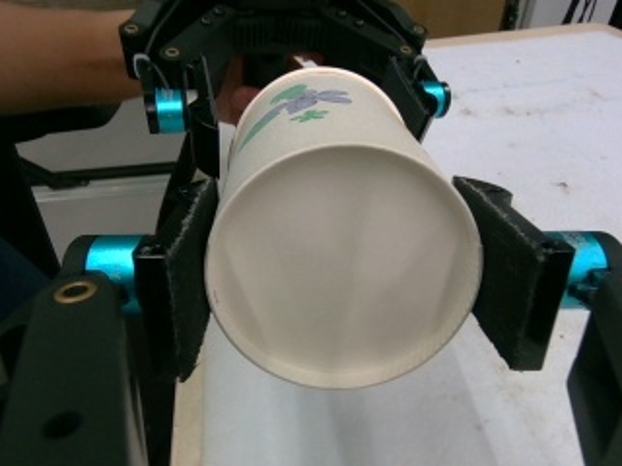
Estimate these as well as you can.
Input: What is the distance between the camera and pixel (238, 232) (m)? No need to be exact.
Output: Close to 0.08 m.
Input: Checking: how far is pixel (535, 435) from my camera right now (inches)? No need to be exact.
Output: Depth: 7 in.
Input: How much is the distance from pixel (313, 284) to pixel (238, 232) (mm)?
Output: I'd say 18 mm.
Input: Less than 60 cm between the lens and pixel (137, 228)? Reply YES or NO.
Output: NO
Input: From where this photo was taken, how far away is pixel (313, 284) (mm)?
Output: Around 83 mm.
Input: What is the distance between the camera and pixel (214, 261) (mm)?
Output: Looks like 81 mm.
